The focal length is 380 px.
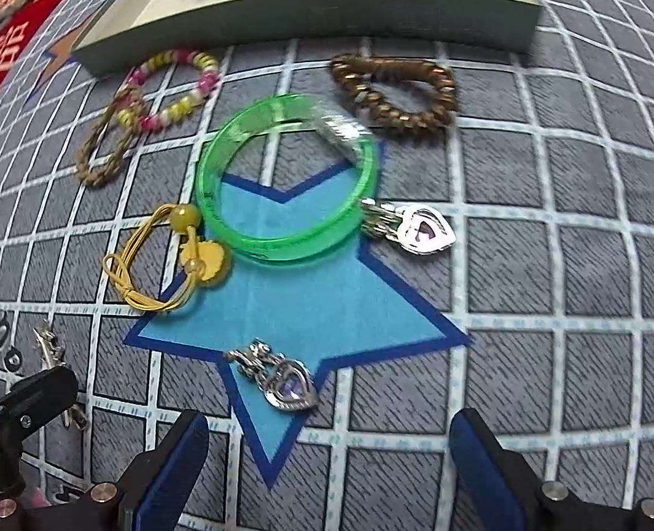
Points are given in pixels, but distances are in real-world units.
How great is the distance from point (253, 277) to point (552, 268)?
11.5cm

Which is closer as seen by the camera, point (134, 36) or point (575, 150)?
point (575, 150)

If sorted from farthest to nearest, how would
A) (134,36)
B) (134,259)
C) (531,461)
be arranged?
(134,36), (134,259), (531,461)

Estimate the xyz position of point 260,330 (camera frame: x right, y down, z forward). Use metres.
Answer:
(-0.025, 0.024, 0.137)

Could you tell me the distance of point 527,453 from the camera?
10.6cm

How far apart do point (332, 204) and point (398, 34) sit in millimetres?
108

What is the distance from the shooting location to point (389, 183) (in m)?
0.146

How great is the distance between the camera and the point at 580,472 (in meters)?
0.099

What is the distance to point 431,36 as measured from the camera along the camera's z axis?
16.7cm

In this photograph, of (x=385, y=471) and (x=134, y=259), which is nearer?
(x=385, y=471)

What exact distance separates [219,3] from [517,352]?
21.4cm

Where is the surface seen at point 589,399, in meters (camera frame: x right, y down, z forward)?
(0.096, 0.045, 0.107)

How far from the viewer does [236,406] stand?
0.129m

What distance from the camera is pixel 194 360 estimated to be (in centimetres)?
13.8

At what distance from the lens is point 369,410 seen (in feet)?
0.397

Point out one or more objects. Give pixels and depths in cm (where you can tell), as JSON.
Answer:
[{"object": "silver heart pendant", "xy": [286, 380], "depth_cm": 12.6}, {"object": "green bangle", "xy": [286, 186]}, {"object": "green-walled tray", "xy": [307, 18], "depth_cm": 16.9}, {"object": "yellow cord bracelet", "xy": [166, 260]}, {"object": "brown bead bracelet", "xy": [393, 88]}]

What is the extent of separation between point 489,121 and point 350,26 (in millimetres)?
89

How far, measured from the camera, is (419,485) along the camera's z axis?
4.31 inches
